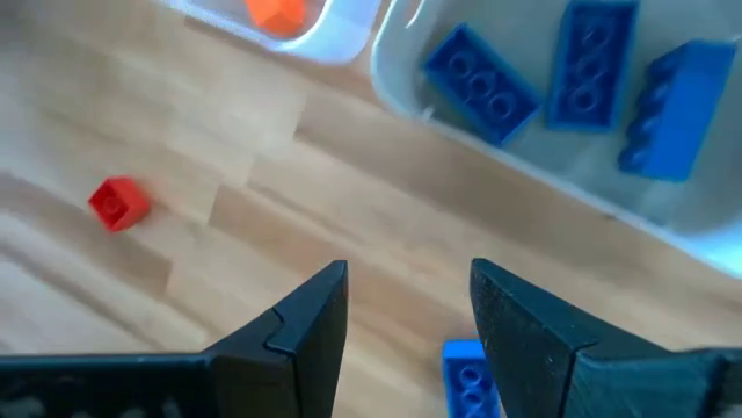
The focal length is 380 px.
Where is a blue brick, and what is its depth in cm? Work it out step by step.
Position in the image: (598, 23)
Edges: (555, 58), (627, 71)
Apparent size = √((627 - 555)² + (71 - 58)²) = 73 px
True size ≈ 3.6 cm
Distance = focal length × true size / apparent size = 380 × 3.6 / 73 = 18.7 cm
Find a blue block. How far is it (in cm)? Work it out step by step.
Position in the image: (475, 79)
Edges: (440, 45), (521, 127)
Apparent size = √((521 - 440)² + (127 - 45)²) = 115 px
True size ≈ 6.4 cm
Distance = focal length × true size / apparent size = 380 × 6.4 / 115 = 21.1 cm
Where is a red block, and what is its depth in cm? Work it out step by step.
Position in the image: (119, 202)
Edges: (104, 181), (134, 223)
Apparent size = √((134 - 104)² + (223 - 181)²) = 52 px
True size ≈ 3.8 cm
Distance = focal length × true size / apparent size = 380 × 3.8 / 52 = 27.8 cm
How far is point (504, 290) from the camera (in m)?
0.083
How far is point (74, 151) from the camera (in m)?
0.322
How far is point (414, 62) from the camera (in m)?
0.222
